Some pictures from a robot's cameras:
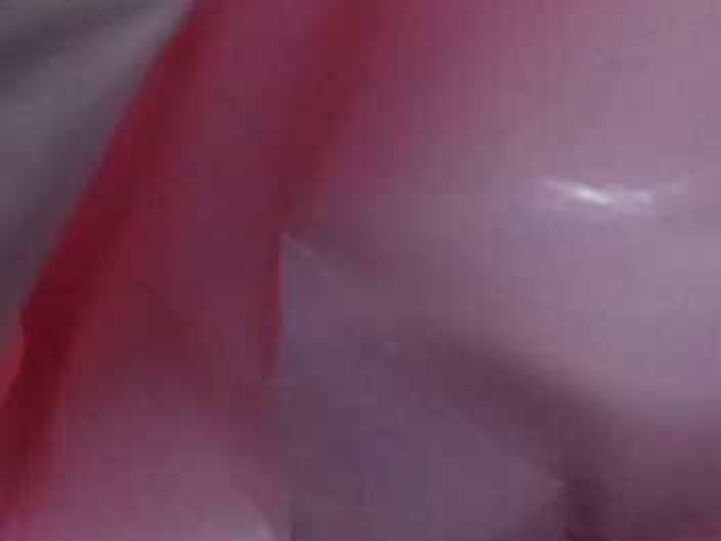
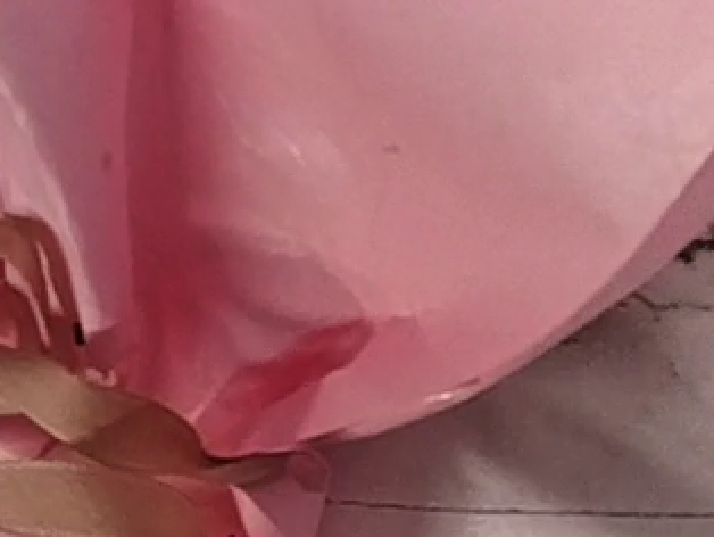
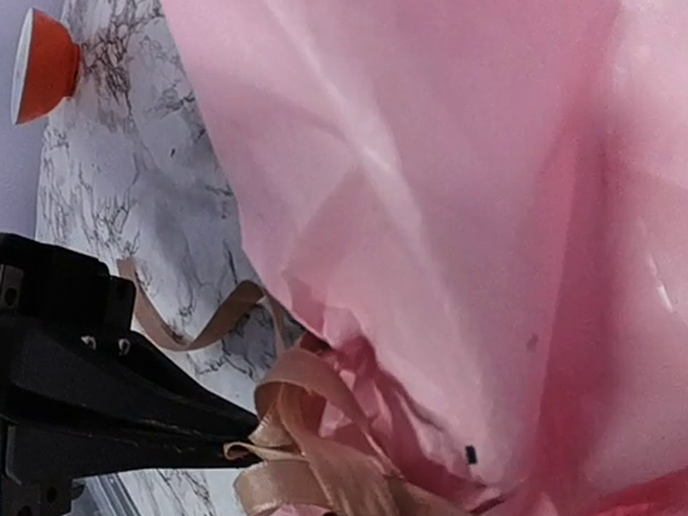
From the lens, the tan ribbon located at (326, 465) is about 9.0cm away.
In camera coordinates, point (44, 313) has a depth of 15.4cm.
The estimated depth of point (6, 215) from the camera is 60.1cm.
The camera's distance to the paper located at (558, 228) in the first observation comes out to 7.7cm.
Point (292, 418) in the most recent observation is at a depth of 10.1cm.
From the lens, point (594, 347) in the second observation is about 11.6cm away.
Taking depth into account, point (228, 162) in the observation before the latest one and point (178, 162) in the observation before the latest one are 0.7cm apart.
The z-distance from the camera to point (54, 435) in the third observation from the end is 10.6cm.
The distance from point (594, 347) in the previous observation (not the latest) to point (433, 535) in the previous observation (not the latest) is 4.2cm.
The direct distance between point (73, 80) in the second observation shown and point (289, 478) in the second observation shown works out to 7.1cm.
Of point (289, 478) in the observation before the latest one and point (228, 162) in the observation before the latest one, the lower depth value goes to point (228, 162) in the observation before the latest one.
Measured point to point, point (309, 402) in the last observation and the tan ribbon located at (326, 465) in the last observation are 1.7cm apart.
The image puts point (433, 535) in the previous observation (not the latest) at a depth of 12.9cm.
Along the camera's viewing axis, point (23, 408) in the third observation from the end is 11.0cm out.
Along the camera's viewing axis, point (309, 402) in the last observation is 10.4cm out.
